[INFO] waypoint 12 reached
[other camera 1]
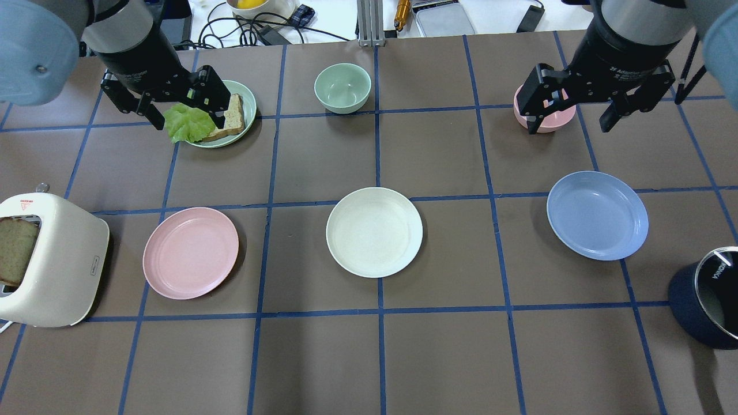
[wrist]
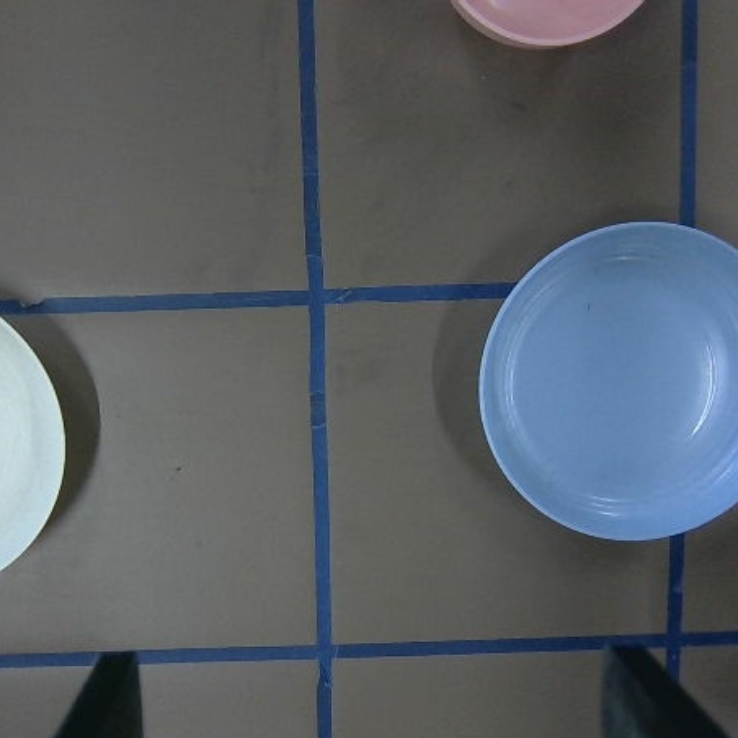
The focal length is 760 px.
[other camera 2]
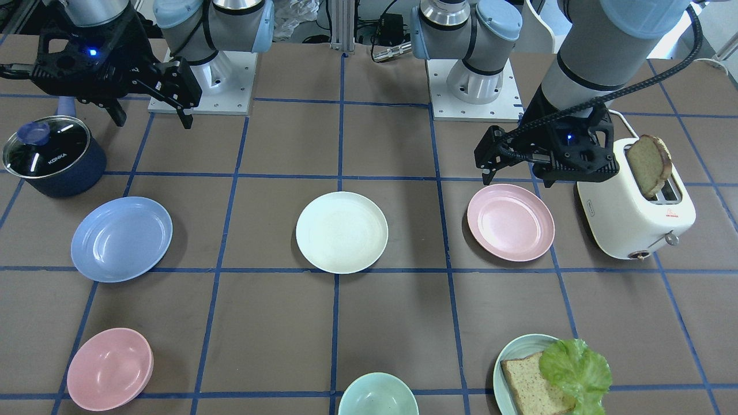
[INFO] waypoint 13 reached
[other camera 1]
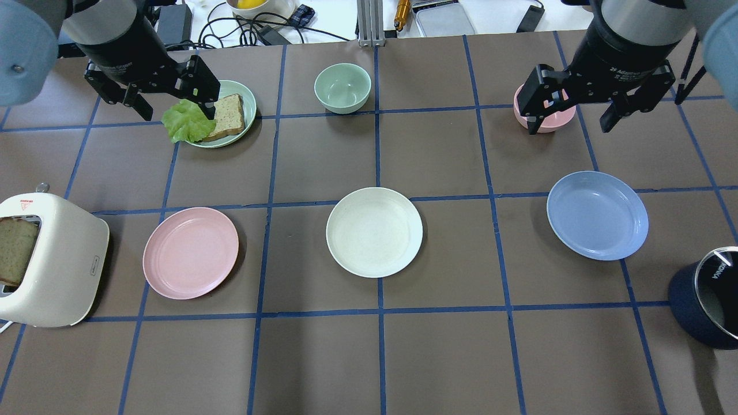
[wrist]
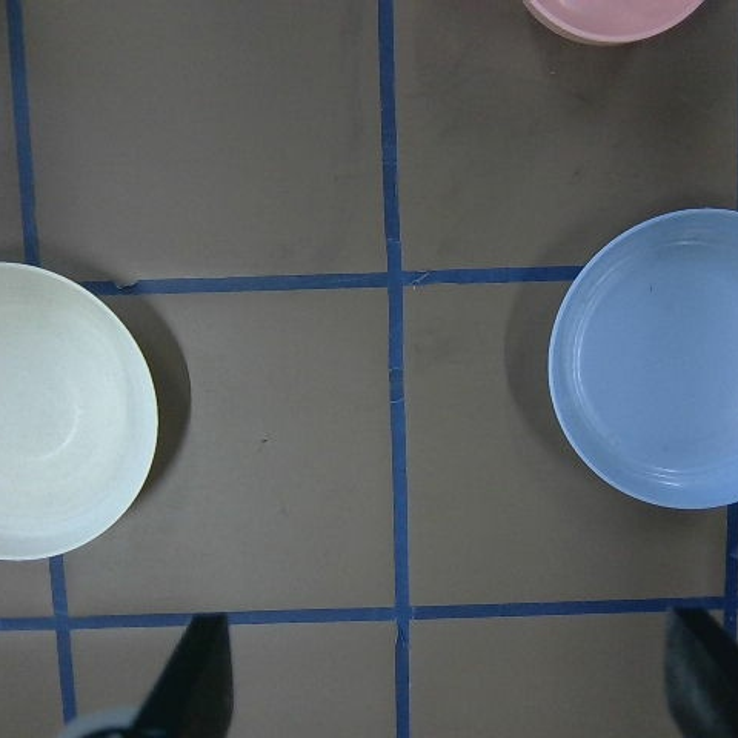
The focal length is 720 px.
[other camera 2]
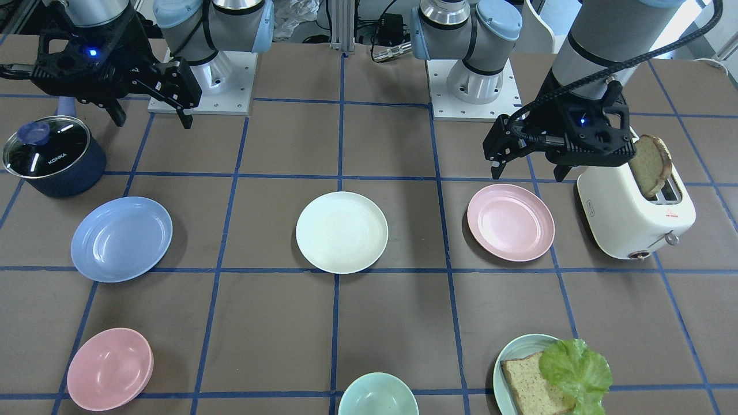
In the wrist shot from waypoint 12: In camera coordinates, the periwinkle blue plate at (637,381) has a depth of 49.4cm.
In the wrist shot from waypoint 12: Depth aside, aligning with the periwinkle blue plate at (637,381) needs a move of 20.0cm to the right and 2.7cm up.
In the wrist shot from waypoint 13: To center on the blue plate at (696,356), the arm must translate right.
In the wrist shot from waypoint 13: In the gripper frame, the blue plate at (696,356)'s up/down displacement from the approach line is 3.0cm up.
